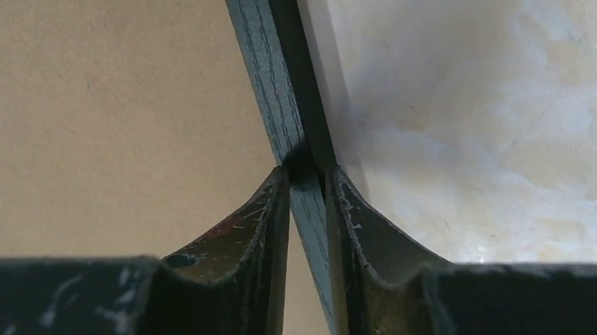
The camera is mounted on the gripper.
Operator: Please find the distance between the cardboard @ (79, 144) and the gripper's fingertips.
a: 5 in b: 3 in
Robot: a
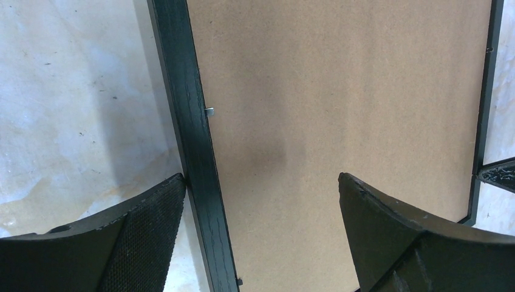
Operator: Please find the distance between the cardboard @ (342, 79) and the gripper's fingertips.
a: 8 in b: 2 in c: 4 in
Robot: c
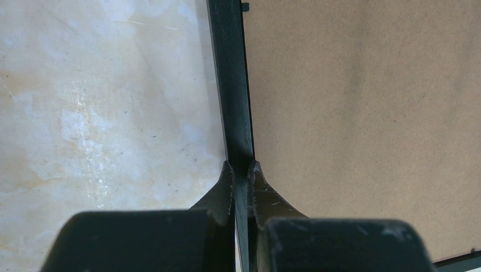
Operator: Please find the distance between the cardboard @ (365, 66) and the gripper's fingertips.
a: 8 in b: 16 in c: 4 in d: 2 in
Robot: c
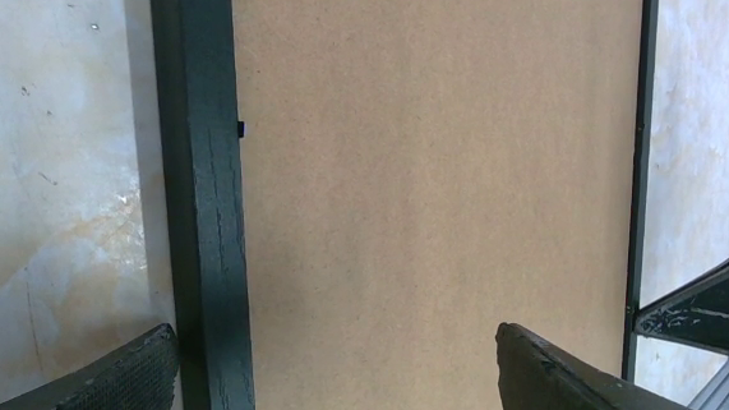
Operator: Please find the distance between the cardboard @ (437, 74) and the gripper's fingertips.
a: 10 in b: 2 in c: 5 in
Robot: c
